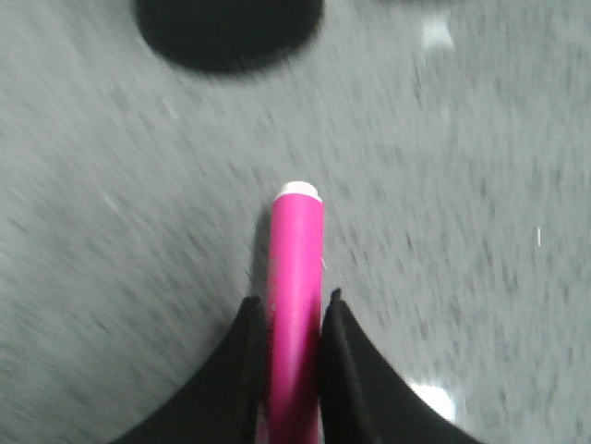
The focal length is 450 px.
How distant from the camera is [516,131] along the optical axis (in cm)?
18.4

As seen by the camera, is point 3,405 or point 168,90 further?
point 168,90

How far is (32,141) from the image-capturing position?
17.9 cm

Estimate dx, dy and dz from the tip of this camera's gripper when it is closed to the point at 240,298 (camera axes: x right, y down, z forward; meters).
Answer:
(-0.019, -0.001, 0.039)

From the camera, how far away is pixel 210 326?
0.152 m

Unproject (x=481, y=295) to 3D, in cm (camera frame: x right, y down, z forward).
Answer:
(6.3, 3.1, 15.6)

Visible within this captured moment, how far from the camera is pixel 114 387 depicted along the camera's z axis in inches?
5.67

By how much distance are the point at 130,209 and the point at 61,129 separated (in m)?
0.047

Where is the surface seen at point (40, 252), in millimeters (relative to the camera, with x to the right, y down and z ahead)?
(-90, 17, 161)

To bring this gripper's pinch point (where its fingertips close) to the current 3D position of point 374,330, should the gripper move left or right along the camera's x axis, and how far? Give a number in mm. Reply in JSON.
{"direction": "right", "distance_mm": 26}

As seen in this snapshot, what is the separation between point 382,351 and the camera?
149 millimetres

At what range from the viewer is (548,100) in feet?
0.623

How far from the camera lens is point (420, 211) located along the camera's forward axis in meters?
0.169

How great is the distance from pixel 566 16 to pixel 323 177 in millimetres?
140

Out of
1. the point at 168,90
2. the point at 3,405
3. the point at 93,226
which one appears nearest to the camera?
the point at 3,405

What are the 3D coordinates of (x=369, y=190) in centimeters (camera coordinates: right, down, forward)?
(2.8, -0.5, 17.2)

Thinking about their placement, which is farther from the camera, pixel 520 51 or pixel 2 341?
pixel 520 51

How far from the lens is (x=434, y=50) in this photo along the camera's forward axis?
20.0cm

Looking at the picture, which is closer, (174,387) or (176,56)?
(174,387)

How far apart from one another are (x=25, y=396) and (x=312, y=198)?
0.109 metres

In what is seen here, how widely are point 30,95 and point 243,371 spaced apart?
16.5cm

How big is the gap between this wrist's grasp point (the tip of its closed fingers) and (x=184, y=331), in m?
0.051

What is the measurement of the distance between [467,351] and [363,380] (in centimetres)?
8.5

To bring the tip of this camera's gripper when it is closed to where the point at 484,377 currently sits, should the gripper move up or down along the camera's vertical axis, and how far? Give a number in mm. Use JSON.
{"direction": "down", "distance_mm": 22}

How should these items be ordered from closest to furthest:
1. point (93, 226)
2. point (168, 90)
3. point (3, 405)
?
point (3, 405) < point (93, 226) < point (168, 90)

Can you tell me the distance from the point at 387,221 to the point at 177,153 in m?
0.085

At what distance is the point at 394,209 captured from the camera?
0.554ft
